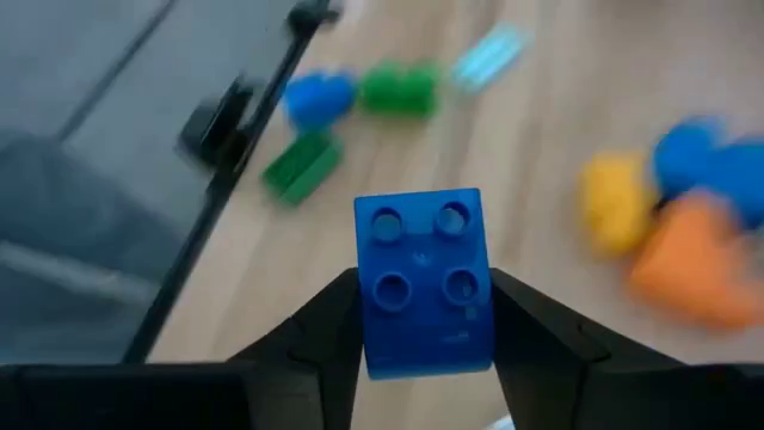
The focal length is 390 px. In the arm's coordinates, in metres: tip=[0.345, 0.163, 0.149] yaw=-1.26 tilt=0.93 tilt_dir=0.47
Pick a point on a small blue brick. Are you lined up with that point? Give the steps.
Small blue brick: pixel (420, 233)
Going straight down, the gripper lands at: (420, 282)
Offset right in the picture ≈ 0.002 m
Offset up in the picture ≈ 0.004 m
Picture right, in the arm's axes = (cos(yaw), sin(yaw)) = (cos(-1.26), sin(-1.26)) = (0.306, -0.952)
Picture up, in the arm's axes = (-sin(yaw), cos(yaw)) = (0.952, 0.306)
Move = offset right * picture right + offset up * picture up = 0.002 * (0.306, -0.952) + 0.004 * (0.952, 0.306) = (0.004, -0.001) m
Target = tip + move = (0.345, 0.163) + (0.004, -0.001) = (0.349, 0.162) m
Distance to move = sqrt(0.004^2 + (-0.001)^2) = 0.004 m
Lined up (within 0.02 m)? 0.004 < 0.02, so yes
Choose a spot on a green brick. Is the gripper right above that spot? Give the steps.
Green brick: pixel (295, 173)
Going straight down, the gripper lands at: (420, 282)
Offset right in the picture ≈ -0.104 m
Offset up in the picture ≈ 0.141 m
Picture right, in the arm's axes = (cos(yaw), sin(yaw)) = (cos(-1.26), sin(-1.26)) = (0.306, -0.952)
Picture up, in the arm's axes = (-sin(yaw), cos(yaw)) = (0.952, 0.306)
Move = offset right * picture right + offset up * picture up = -0.104 * (0.306, -0.952) + 0.141 * (0.952, 0.306) = (0.102, 0.142) m
Target = tip + move = (0.345, 0.163) + (0.102, 0.142) = (0.447, 0.305) m
Distance to move = sqrt(0.102^2 + 0.142^2) = 0.175 m
Lined up (within 0.02 m)? 0.175 >= 0.02, so no
